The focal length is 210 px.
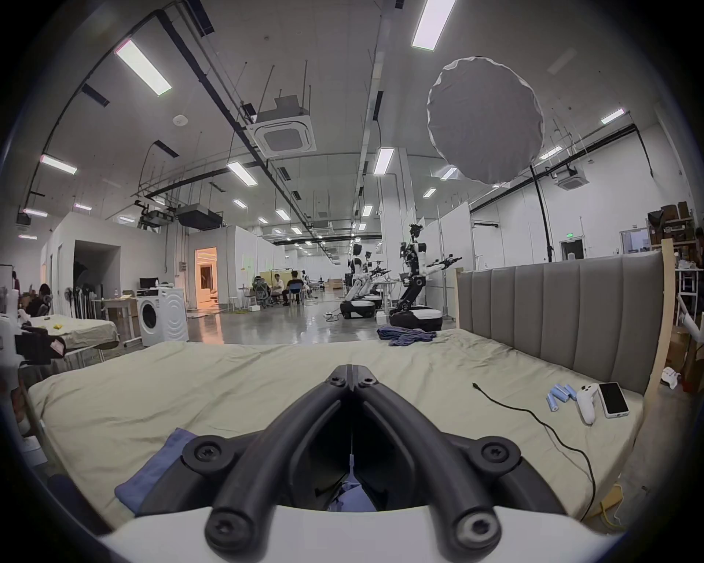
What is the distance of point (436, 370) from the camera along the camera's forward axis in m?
0.67

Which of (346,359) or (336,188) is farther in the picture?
(336,188)

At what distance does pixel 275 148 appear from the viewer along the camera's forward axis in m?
3.25

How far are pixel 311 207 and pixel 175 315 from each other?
24.096ft

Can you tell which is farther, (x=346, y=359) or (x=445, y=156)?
(x=445, y=156)

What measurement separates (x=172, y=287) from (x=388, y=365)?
127.18 inches

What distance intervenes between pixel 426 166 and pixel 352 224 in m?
3.73

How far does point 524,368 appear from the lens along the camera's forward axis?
0.52 metres

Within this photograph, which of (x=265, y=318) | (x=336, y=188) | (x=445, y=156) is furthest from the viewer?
(x=336, y=188)

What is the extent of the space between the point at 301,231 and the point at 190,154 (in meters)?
5.29

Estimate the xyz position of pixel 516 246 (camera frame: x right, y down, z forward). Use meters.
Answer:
(6.606, -1.431, 6.604)

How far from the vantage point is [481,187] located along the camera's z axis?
721.4 centimetres

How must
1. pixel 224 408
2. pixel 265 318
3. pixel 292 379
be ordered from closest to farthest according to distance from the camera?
pixel 224 408
pixel 292 379
pixel 265 318

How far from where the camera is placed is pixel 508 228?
692.2 centimetres

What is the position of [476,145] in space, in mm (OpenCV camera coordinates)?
(787, -864, 981)

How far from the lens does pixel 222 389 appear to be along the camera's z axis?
553 mm

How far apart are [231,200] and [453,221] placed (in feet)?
26.35

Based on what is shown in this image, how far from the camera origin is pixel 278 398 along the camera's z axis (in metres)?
0.54

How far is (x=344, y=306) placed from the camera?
439.9 cm

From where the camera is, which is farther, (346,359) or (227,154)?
(227,154)

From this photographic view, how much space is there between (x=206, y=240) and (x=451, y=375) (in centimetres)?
852.8

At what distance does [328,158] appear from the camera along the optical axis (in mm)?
6507

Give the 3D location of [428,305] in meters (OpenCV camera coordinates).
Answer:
(1.699, 0.528, 4.431)
